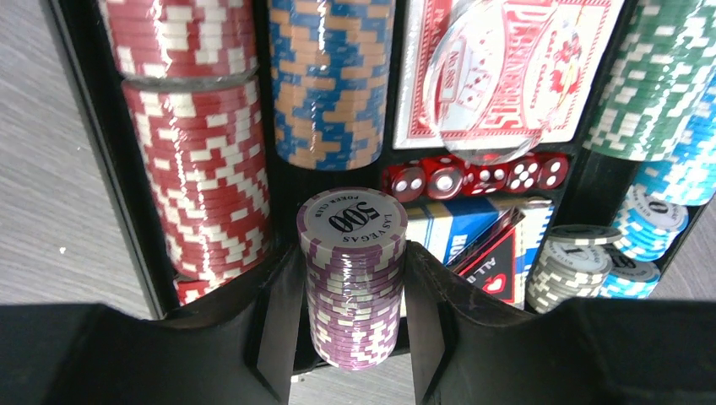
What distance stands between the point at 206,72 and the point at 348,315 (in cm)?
9.2

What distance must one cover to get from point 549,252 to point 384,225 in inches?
5.01

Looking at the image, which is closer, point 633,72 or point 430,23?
point 430,23

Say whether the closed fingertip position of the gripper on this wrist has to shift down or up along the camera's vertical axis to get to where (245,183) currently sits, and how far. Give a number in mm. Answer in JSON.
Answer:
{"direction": "up", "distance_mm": 25}

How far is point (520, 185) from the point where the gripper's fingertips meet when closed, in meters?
0.087

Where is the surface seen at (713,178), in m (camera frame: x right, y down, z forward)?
(0.173, -0.012, 0.176)

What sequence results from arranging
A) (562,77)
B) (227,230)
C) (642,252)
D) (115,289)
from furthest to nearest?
(642,252) > (115,289) > (562,77) > (227,230)

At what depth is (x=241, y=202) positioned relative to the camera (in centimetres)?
12.2

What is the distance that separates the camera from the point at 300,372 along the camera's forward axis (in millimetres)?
181

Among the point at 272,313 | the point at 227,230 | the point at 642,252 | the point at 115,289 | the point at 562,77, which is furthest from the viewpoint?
the point at 642,252

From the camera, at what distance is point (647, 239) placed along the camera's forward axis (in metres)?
0.201

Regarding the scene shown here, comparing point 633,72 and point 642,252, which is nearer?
point 633,72

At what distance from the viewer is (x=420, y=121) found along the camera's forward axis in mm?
144

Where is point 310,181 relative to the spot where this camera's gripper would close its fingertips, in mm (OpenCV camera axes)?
(-18, -28, 13)

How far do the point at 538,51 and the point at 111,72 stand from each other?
0.148 metres

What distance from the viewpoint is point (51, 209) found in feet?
0.495

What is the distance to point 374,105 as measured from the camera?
118mm

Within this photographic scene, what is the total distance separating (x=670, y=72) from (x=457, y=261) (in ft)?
0.384

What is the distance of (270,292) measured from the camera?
0.302 feet

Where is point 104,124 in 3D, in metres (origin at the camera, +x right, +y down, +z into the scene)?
(-0.078, -0.024, 0.110)

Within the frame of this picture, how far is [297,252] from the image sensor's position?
13.2 cm

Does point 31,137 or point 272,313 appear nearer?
point 272,313

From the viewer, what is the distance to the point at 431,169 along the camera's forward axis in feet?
0.521

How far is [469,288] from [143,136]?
0.102 m

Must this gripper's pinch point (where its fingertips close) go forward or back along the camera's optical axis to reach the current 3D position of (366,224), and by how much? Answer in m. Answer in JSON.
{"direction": "back", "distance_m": 0.020}

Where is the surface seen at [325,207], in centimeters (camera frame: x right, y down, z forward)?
(-1.2, 0.1, 13.6)

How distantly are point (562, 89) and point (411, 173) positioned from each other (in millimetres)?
71
